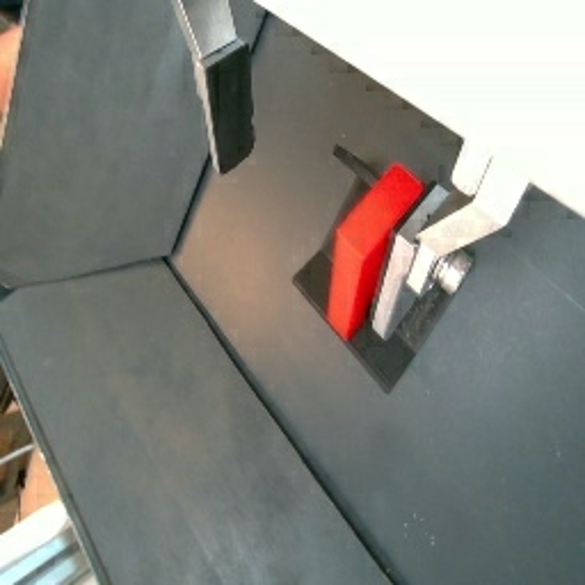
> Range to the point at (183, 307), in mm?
455 millimetres
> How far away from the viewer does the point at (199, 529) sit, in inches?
14 inches
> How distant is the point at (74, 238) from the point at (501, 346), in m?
0.48 metres
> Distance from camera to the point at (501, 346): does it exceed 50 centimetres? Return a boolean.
false
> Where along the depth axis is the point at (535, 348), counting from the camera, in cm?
28 centimetres
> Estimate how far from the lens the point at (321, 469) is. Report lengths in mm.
386 millimetres
